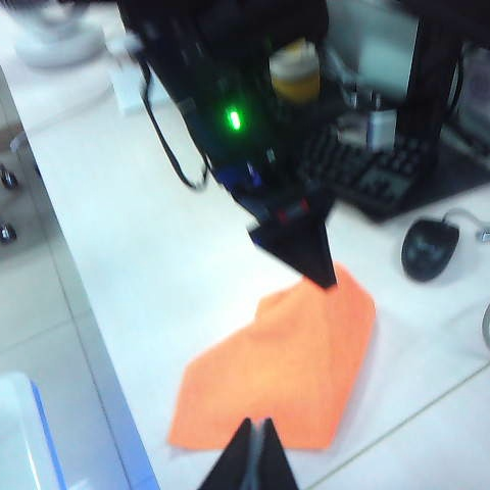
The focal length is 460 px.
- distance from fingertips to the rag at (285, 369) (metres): 0.41
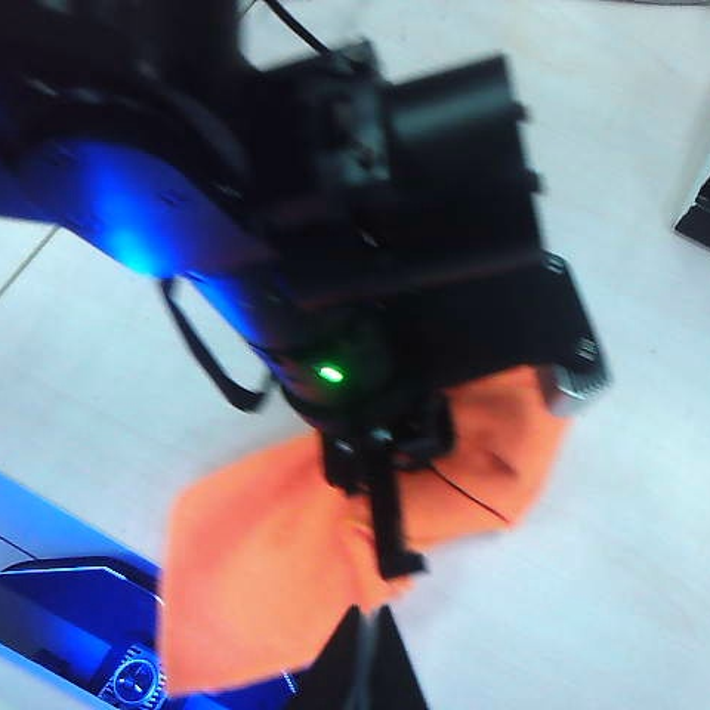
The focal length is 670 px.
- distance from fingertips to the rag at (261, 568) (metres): 0.27
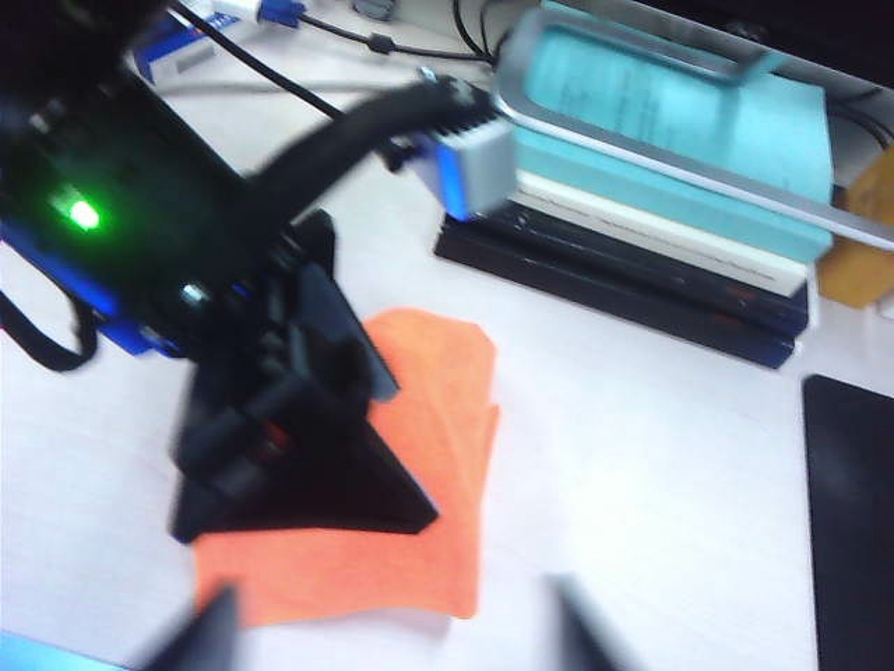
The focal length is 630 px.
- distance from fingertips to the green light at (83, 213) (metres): 0.13
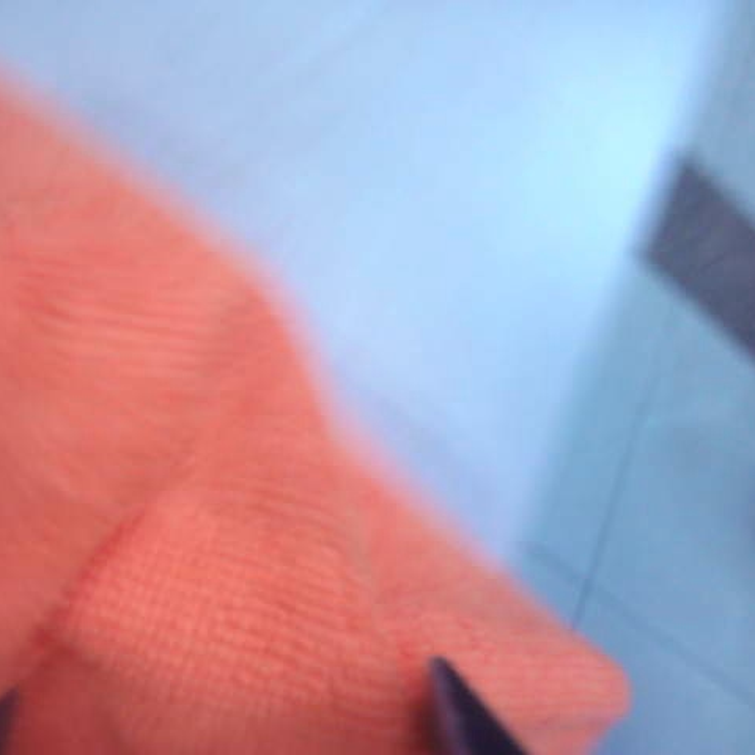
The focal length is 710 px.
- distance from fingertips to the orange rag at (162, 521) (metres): 0.02
